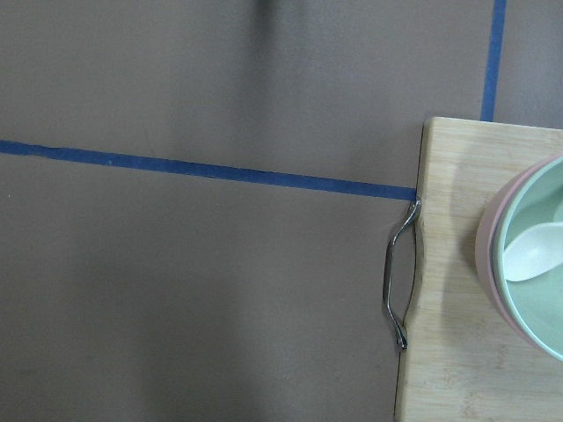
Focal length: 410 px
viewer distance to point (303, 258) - 12.5in.
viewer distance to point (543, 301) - 11.2in.
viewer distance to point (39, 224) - 12.3in.
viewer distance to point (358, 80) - 12.5in.
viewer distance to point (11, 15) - 12.1in.
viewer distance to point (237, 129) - 12.4in.
